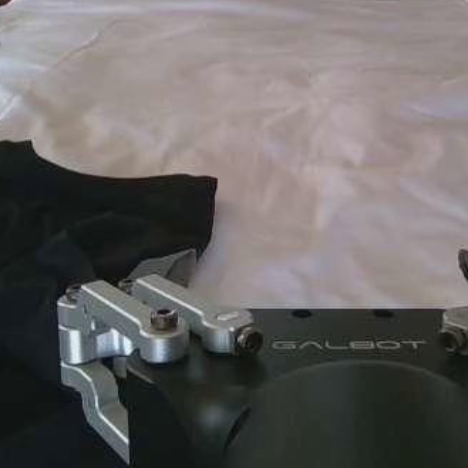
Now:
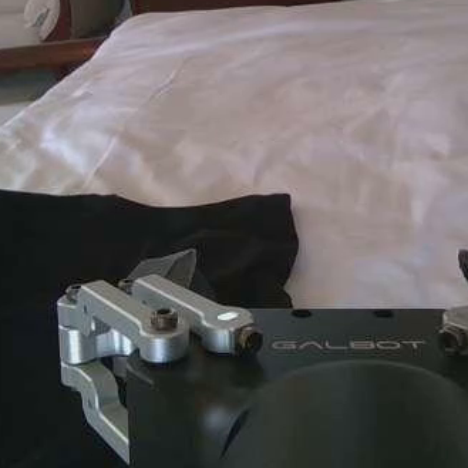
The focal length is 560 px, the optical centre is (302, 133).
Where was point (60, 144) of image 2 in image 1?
out of view
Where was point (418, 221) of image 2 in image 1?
[320, 228]
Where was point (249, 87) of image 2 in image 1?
[173, 62]
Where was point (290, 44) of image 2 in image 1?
[223, 24]
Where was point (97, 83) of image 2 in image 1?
[9, 31]
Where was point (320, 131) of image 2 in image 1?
[238, 121]
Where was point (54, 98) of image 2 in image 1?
out of view
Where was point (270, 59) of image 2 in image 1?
[200, 36]
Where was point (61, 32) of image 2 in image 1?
out of view
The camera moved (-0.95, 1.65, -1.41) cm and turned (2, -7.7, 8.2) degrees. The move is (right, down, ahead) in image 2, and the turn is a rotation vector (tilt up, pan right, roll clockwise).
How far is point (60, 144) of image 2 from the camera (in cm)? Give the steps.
Match in image 1: out of view, so can't triangulate
Estimated depth ≈ 82.6 cm
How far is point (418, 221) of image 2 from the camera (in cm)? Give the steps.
Match in image 1: (320, 228)
Lens distortion: small
Without the rotation = (320, 228) rotated by (-2, 7.7, -8.2) degrees = (411, 241)
Shift in y = 241 − 221 = 20 px
Pixels from centre = 241 − 133 = 108 px
Depth = (focal length × move down − pixels from centre × move ahead) ÷ shift = (560 × 1.65 − 108 × (-1.41)) ÷ 20 = (924 − (-152.28)) ÷ 20 = 1076.28 ÷ 20 = 53.8 cm
